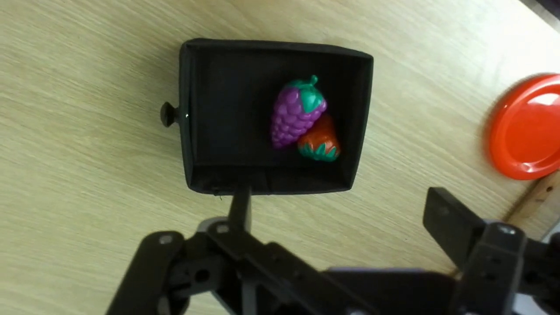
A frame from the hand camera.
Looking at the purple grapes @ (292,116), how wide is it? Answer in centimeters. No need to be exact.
Just about 6 centimeters.
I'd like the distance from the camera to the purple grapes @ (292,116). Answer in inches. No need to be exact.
Approximately 12 inches.
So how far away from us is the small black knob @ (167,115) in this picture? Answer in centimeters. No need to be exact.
Close to 30 centimeters.
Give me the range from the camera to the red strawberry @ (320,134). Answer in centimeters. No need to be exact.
It's roughly 32 centimeters from the lens.
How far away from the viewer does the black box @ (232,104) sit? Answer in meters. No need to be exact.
0.34 meters or so.
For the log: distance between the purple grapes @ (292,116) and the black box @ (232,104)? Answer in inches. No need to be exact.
Somewhere around 3 inches.
